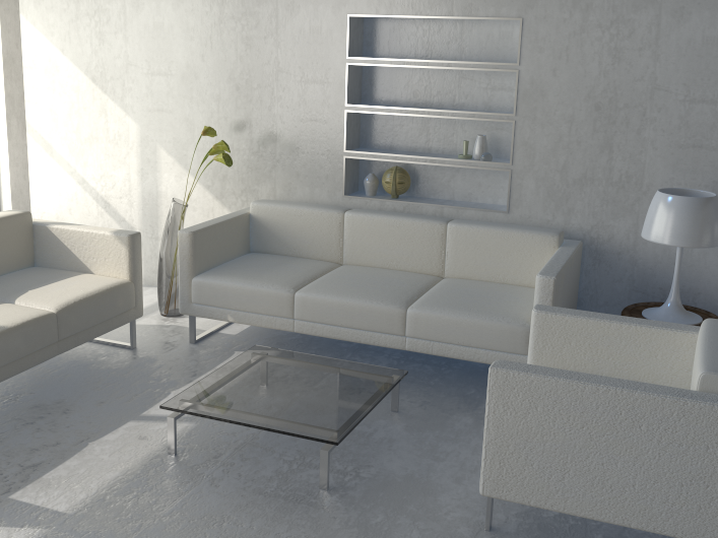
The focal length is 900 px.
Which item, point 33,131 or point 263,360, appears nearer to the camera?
point 263,360

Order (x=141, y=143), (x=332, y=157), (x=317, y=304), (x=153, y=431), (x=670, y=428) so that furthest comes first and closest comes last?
(x=141, y=143), (x=332, y=157), (x=317, y=304), (x=153, y=431), (x=670, y=428)

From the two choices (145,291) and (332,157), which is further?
(145,291)

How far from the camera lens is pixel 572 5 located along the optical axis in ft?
14.3

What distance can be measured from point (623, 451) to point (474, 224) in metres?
2.04

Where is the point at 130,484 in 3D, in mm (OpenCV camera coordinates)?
(-809, 763, 3182)

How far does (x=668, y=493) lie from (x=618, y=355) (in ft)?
2.35

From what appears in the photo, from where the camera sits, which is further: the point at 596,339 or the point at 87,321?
the point at 87,321

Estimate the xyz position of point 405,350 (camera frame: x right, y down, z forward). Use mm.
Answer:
(239, 420, 4635)

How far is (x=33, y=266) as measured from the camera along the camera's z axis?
4.61 metres

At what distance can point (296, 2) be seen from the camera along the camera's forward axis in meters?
4.87

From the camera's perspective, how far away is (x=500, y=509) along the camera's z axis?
3.11 metres

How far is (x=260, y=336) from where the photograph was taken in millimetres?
4774

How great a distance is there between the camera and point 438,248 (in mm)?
4633

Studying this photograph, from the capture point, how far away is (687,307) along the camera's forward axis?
4.33 m

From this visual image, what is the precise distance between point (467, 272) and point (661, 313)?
38.0 inches

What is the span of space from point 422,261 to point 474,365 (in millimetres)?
612

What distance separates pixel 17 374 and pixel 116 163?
2.11m

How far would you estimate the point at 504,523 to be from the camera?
3024mm

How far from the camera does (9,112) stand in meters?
6.74

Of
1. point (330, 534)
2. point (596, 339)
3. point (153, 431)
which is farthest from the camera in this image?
point (153, 431)

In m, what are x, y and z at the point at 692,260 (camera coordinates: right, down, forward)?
(1.62, -0.04, 4.42)

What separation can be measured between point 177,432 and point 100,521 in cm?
69
